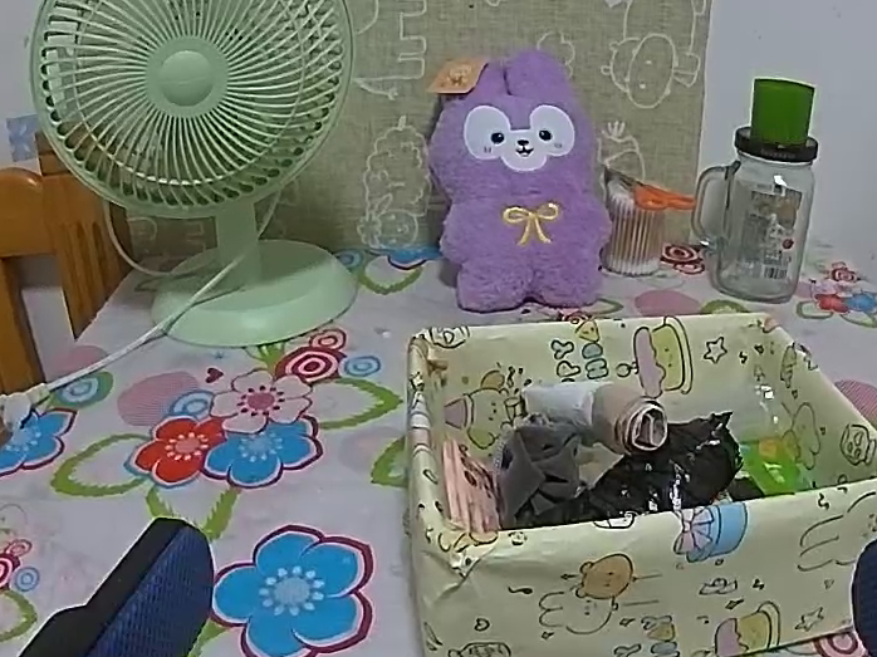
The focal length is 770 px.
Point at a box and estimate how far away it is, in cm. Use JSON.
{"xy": [535, 609], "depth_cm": 26.3}
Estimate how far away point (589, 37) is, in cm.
67.6
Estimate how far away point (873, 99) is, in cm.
73.4
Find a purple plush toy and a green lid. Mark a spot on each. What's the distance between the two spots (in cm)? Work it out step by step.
Purple plush toy: pixel (515, 145), depth ≈ 61.4 cm
Green lid: pixel (780, 109), depth ≈ 59.3 cm
Gap across the image ≈ 21.8 cm
Depth gap = 61.4 - 59.3 = 2.1 cm
Straight-line distance = sqrt(gap across the image^2 + depth gap^2) = sqrt(21.8^2 + 2.1^2) = 21.9 cm
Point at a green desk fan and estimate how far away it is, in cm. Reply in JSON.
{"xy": [194, 37], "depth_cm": 41.6}
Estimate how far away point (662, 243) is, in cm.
70.0
